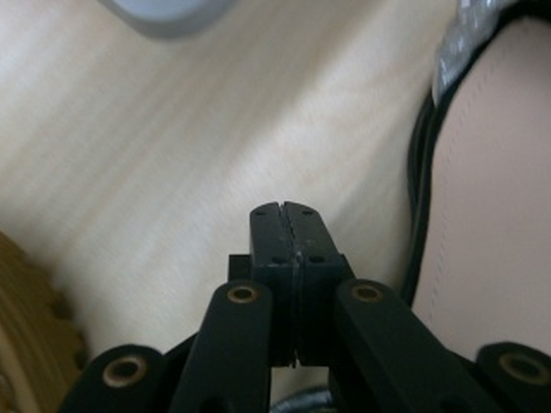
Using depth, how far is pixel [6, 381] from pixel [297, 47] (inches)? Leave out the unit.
5.3
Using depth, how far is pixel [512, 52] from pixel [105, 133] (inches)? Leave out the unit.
5.7
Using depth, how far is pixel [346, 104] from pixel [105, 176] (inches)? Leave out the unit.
3.5
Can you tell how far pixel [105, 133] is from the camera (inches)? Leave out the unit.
5.3
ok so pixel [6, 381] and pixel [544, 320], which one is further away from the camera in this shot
pixel [544, 320]
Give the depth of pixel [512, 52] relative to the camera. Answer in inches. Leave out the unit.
5.2
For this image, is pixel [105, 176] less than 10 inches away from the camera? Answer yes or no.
yes
